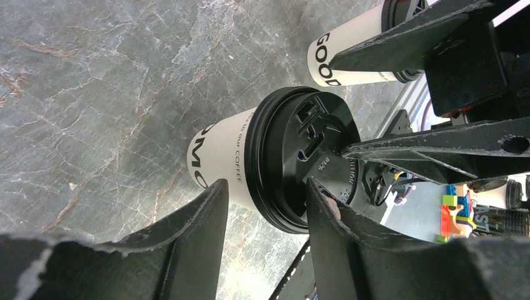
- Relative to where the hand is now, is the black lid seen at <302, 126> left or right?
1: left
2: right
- 2: right
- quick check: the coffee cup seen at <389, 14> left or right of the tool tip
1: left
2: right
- 2: right
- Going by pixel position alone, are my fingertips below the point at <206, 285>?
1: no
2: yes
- 1: no
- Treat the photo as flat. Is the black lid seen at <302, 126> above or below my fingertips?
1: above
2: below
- 1: above
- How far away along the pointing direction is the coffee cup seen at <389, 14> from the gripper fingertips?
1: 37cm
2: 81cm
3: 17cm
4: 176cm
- 3: 17cm
